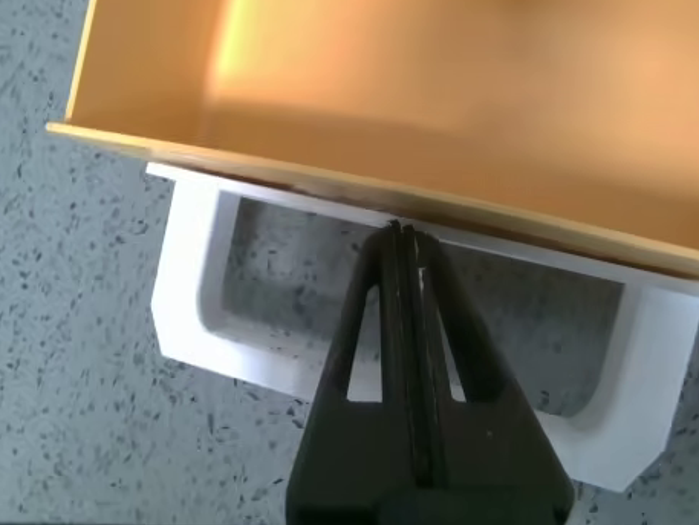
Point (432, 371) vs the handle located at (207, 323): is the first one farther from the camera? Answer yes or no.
no

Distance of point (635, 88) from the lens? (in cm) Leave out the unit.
13.9

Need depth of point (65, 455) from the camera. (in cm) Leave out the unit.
20.4

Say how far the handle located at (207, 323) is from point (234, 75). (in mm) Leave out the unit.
84

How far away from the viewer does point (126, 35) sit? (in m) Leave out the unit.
0.142

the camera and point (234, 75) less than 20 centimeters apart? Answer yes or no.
yes

